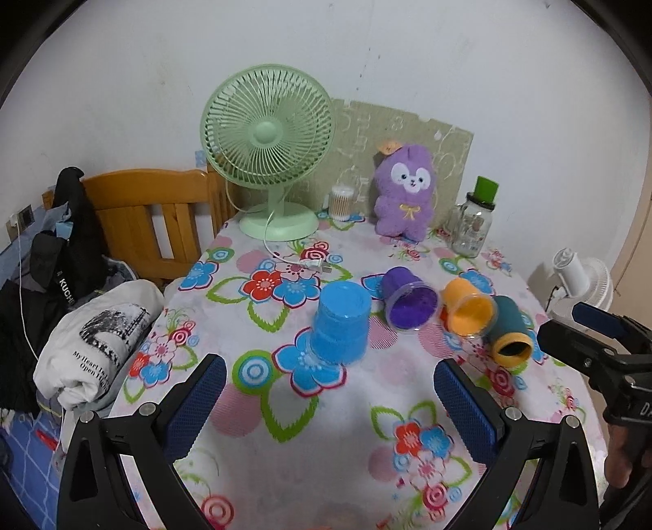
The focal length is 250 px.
- If the arm slides the green lid to the right in the image, does that move it toward or away from the blue cup at column 340, row 328? Format: JSON
- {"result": "away from"}
- Two claims: the blue cup at column 340, row 328 is to the left of the green lid, or the blue cup at column 340, row 328 is to the right of the green lid, from the camera's view. Which direction appears in the true claim: left or right? Format: JSON
- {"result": "left"}
- If the blue cup at column 340, row 328 gets picked up only if it is not closer to the camera than the green lid, does the blue cup at column 340, row 328 get picked up? Format: JSON
- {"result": "no"}
- In pixel coordinates with the origin at the top-left and y increasing downward, which has the smaller y value: the green lid or the blue cup at column 340, row 328? Format: JSON
- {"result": "the green lid"}
- With pixel rows counted downward from the top edge, which has the smaller row number, the purple cup at column 413, row 302 or the green lid? Format: JSON
- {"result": "the green lid"}
